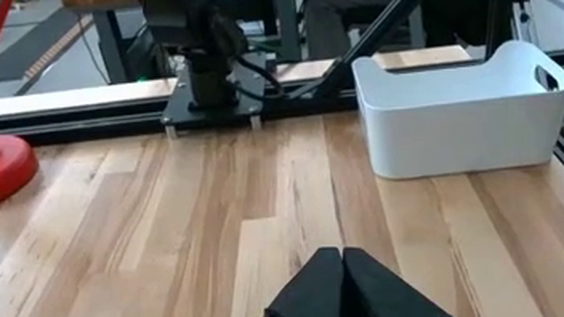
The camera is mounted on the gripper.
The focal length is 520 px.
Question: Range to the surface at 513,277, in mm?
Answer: About 388 mm.

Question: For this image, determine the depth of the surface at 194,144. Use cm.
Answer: About 64.2 cm.

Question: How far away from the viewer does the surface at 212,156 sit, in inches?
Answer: About 24.1 in.

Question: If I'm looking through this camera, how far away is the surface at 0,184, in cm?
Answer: About 58.2 cm.

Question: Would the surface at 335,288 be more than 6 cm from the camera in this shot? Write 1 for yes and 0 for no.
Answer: 1

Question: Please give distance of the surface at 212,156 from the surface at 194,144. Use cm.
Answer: About 4.1 cm.

